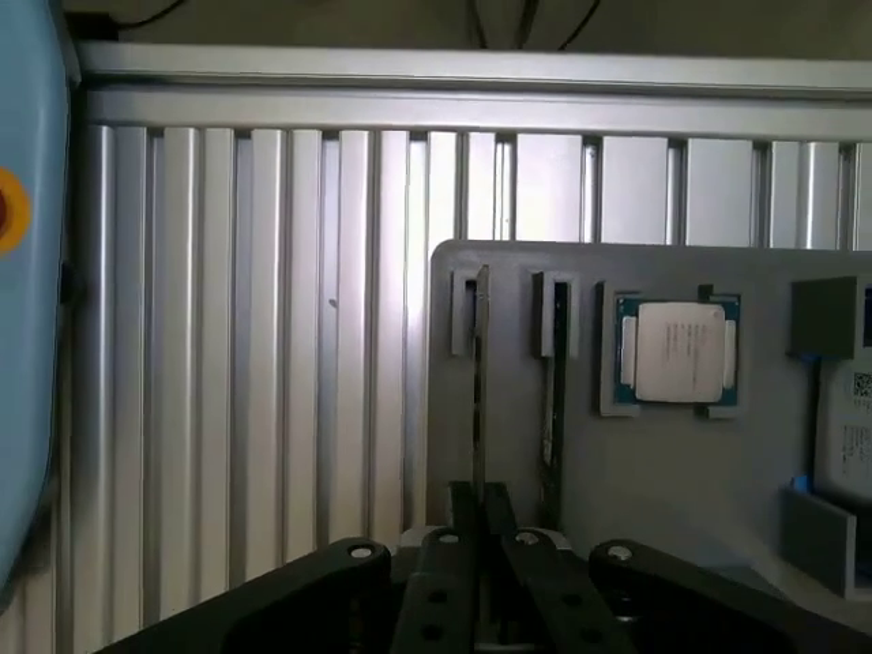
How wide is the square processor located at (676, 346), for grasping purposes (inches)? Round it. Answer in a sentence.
The estimated width of the square processor located at (676, 346) is 2 inches.

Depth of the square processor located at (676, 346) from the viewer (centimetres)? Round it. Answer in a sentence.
In this image, the depth of the square processor located at (676, 346) is roughly 22 centimetres.

